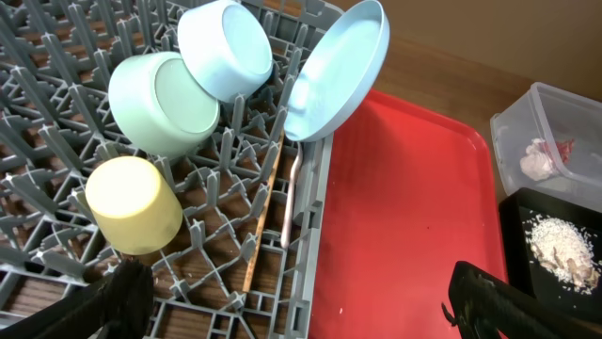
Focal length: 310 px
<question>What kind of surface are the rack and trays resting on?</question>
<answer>They are resting on a brown wooden surface.</answer>
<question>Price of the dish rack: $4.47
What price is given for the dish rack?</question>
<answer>The price given for the dish rack is $4.47.</answer>
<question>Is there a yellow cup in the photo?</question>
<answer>Yes, there is.</answer>
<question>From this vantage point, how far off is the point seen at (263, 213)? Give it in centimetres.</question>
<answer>36</answer>
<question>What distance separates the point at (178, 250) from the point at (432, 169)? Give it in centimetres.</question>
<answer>40</answer>
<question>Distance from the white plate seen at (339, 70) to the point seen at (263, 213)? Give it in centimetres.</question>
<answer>21</answer>
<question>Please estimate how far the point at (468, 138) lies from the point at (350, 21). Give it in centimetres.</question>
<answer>32</answer>
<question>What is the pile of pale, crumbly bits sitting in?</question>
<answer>The pale bits are sitting in a black container.</answer>
